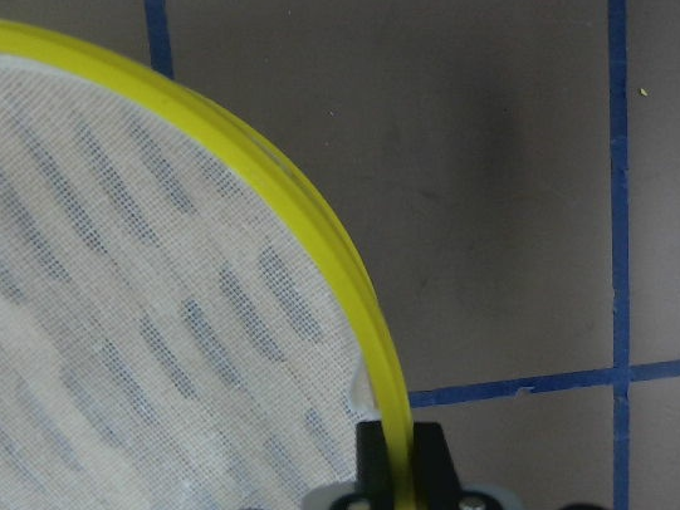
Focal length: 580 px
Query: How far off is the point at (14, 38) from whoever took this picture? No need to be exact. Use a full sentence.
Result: The distance between the camera and the point at (14, 38) comes out to 0.11 m.
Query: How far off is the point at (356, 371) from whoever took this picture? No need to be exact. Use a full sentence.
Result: The distance between the camera and the point at (356, 371) comes out to 0.16 m.
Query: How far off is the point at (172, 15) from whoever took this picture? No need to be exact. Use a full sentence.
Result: The distance between the camera and the point at (172, 15) comes out to 0.28 m.
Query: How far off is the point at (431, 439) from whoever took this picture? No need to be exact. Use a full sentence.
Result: The distance between the camera and the point at (431, 439) comes out to 0.15 m.
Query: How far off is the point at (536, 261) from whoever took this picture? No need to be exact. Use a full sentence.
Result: The distance between the camera and the point at (536, 261) comes out to 0.32 m.
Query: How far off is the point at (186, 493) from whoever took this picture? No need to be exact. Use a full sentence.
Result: The distance between the camera and the point at (186, 493) comes out to 0.18 m.
